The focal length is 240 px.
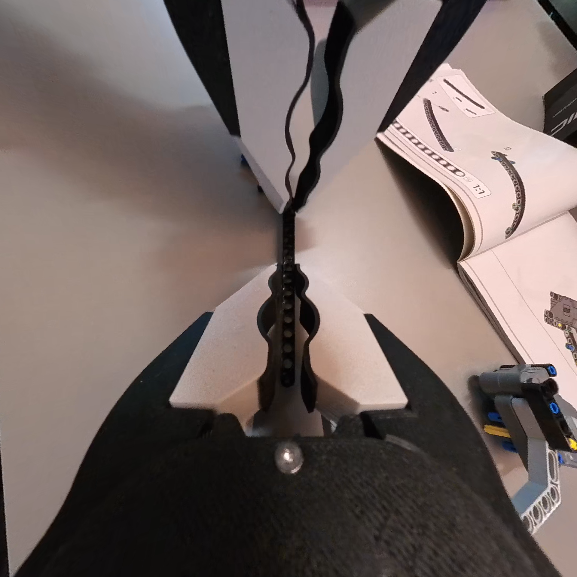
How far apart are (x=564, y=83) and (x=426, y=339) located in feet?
0.98

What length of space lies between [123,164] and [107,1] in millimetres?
157

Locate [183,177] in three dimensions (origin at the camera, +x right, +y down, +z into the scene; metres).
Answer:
(-0.071, -0.075, 0.163)

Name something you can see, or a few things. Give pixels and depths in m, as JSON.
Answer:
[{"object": "beam", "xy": [288, 237], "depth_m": 0.156}, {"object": "black box", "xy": [562, 109], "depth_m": 0.223}]

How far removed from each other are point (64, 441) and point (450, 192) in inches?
10.11

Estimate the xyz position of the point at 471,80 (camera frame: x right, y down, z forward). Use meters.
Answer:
(0.182, -0.206, 0.240)

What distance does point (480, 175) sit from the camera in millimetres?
168

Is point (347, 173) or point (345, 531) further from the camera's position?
point (347, 173)

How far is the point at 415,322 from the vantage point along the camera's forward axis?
16.1cm

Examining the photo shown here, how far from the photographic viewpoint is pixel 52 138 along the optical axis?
15.6 cm

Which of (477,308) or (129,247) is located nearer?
(129,247)

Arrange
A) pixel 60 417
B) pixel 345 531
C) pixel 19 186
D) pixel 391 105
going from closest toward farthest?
pixel 345 531 → pixel 391 105 → pixel 60 417 → pixel 19 186

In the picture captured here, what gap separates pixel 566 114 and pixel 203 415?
362 millimetres

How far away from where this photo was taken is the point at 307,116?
0.639ft

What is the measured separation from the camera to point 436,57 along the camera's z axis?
82 millimetres

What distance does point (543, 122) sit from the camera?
238 mm

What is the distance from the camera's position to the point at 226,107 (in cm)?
8.5

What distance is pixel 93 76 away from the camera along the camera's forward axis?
174 mm
